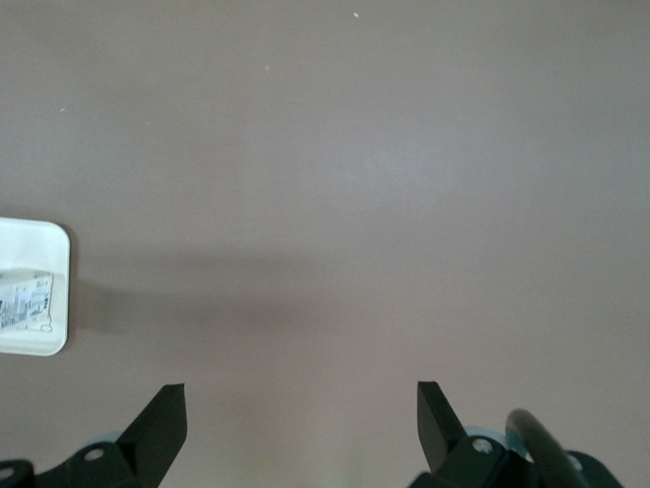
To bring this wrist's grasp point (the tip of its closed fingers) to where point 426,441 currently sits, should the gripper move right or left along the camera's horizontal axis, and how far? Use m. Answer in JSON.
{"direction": "right", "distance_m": 0.044}

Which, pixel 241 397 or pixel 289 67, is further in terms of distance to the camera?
pixel 241 397

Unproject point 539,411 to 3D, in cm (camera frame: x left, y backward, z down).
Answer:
(-36.4, -66.8, 28.4)

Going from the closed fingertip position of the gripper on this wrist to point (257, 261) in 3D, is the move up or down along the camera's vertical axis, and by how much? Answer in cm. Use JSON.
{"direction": "up", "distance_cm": 3.4}

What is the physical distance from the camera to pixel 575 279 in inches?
25.28

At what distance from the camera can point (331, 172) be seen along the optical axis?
2.043 feet

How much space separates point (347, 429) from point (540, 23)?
72.2 centimetres

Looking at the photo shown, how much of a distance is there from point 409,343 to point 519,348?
185mm

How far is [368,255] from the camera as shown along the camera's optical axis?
2.092 feet

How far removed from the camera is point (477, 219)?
631 millimetres

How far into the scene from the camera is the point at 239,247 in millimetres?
636

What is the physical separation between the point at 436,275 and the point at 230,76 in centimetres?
45.2

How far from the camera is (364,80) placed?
1.989ft

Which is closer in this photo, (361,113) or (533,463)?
(533,463)

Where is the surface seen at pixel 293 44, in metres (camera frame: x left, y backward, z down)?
(0.053, -0.600, -0.309)

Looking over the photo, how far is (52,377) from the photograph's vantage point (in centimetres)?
66.1

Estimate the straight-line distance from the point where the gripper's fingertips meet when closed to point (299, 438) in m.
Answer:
0.580

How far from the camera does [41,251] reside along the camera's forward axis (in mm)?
628

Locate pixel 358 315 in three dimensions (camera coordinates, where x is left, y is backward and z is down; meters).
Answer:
(-0.050, -0.649, 0.115)

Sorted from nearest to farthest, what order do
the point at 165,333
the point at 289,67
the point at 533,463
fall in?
1. the point at 533,463
2. the point at 289,67
3. the point at 165,333

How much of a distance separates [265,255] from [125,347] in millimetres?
284

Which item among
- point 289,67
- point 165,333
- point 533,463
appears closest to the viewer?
point 533,463

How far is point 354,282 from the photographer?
2.108 feet

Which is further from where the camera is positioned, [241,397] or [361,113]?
[241,397]

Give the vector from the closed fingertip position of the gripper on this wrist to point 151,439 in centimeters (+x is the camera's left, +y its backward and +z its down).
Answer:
(4.3, 4.4, 0.0)

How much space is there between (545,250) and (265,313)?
0.470 metres

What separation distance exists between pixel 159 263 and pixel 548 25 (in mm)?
715
